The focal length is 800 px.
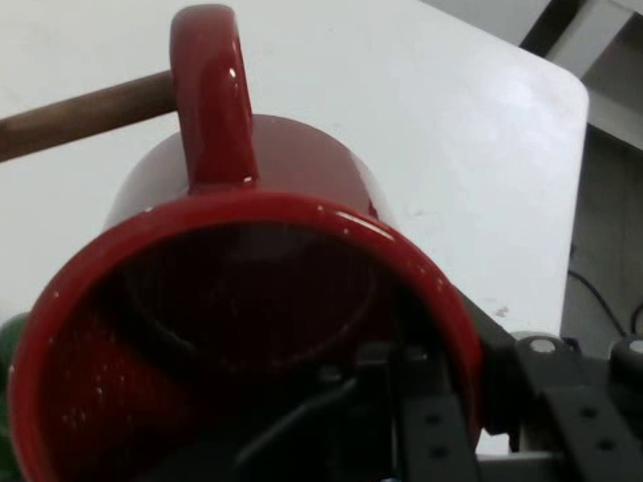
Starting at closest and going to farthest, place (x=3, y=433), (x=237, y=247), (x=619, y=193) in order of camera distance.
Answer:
(x=237, y=247), (x=3, y=433), (x=619, y=193)

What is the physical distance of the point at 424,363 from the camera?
141 millimetres

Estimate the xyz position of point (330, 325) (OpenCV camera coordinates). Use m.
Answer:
(0.002, 0.024, 0.222)

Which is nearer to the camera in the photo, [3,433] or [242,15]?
[3,433]

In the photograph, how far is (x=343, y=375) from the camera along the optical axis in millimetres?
145

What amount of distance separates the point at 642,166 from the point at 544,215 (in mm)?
1059

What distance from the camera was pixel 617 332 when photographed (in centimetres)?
132.0

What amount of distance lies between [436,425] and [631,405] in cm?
4.7

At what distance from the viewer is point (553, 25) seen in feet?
4.77

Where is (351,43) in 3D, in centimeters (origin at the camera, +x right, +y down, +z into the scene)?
(2.5, -16.3, 66.2)

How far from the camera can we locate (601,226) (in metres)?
1.45

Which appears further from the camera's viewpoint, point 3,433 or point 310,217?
point 3,433

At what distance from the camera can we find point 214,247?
0.699ft

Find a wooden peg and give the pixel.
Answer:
[59, 121]

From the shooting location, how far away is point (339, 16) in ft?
2.22

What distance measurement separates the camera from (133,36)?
23.36 inches

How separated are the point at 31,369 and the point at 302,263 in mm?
86

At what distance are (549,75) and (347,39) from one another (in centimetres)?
19.3
